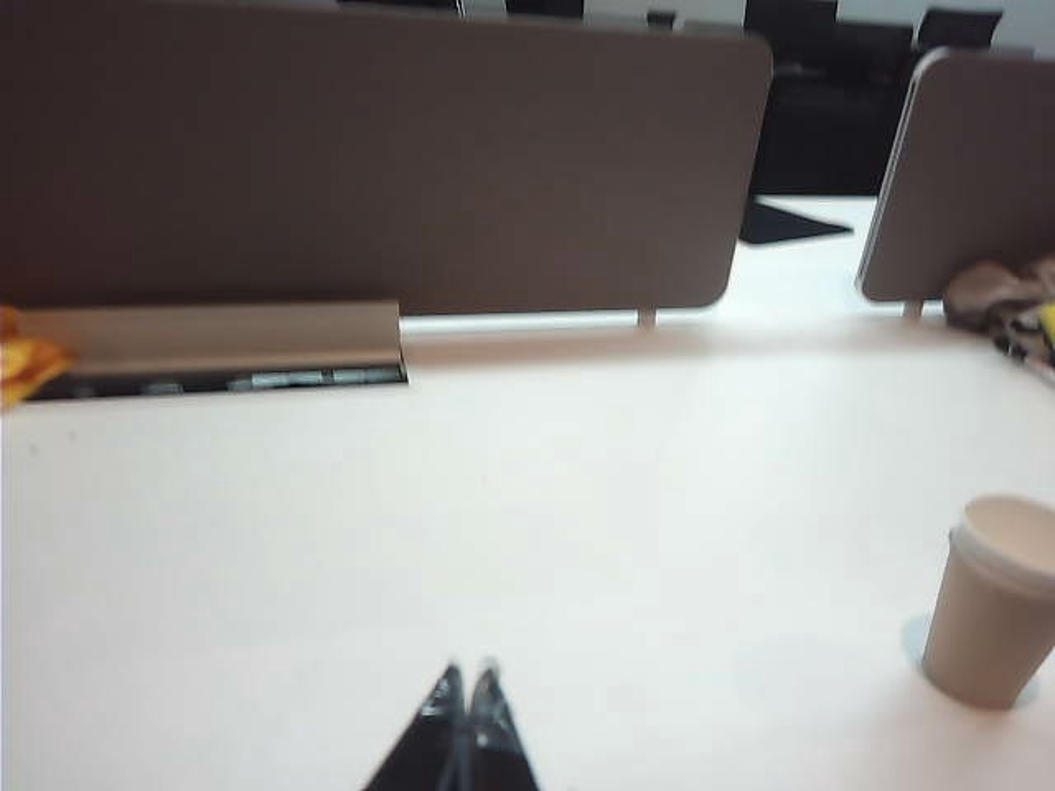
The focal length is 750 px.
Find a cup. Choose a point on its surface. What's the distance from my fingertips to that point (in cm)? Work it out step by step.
Where the fingertips would meet: pixel (468, 697), depth ≈ 9.5 cm
Cup: pixel (991, 638), depth ≈ 41.4 cm
Ahead = object depth - fingertip depth = 41.4 - 9.5 = 31.9 cm
Right of the fingertips ≈ 25.7 cm
Down from the fingertips ≈ 9.5 cm
Total distance = √(ahead² + right² + down²) = √(31.9² + 25.7² + 9.5²) = 42.1 cm
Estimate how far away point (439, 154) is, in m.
0.785
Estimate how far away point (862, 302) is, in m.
1.097
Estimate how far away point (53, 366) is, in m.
0.722
